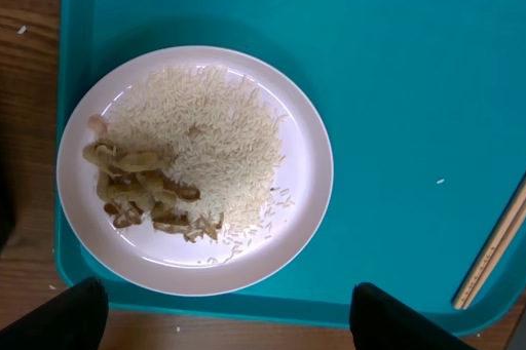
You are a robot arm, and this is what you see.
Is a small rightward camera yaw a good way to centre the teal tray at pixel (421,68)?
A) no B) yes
B)
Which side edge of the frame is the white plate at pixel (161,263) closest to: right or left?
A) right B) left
B)
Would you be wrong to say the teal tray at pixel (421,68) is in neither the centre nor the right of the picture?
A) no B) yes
B)
